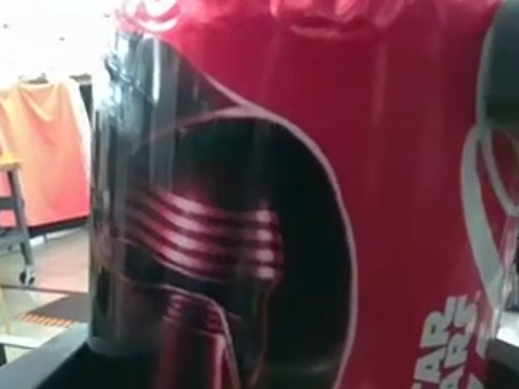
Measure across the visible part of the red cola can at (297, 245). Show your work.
True size ≈ 5.9 cm
Edge pixels: (92, 244), (512, 248)
Size in the image = sqrt((512 - 92)^2 + (248 - 244)^2) = 420 px
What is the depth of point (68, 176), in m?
5.716
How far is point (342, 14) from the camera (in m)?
0.062
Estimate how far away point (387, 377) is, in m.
0.074
